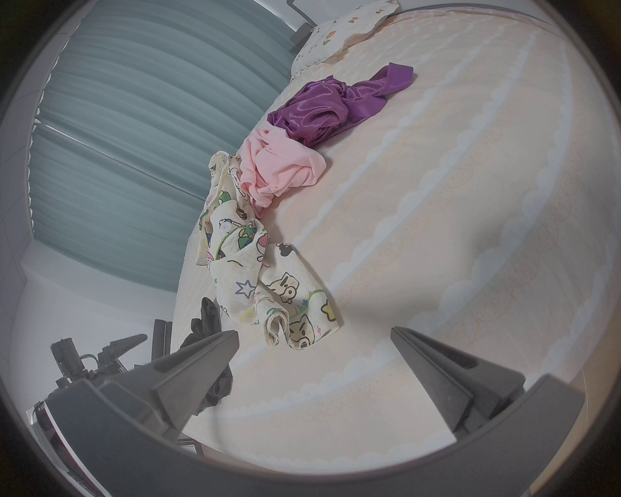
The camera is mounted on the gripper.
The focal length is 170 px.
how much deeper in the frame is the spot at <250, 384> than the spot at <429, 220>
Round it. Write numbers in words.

eight centimetres

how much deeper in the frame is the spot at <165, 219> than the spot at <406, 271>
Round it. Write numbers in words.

one hundred twenty-nine centimetres

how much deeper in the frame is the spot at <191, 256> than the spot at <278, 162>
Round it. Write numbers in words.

sixty-four centimetres

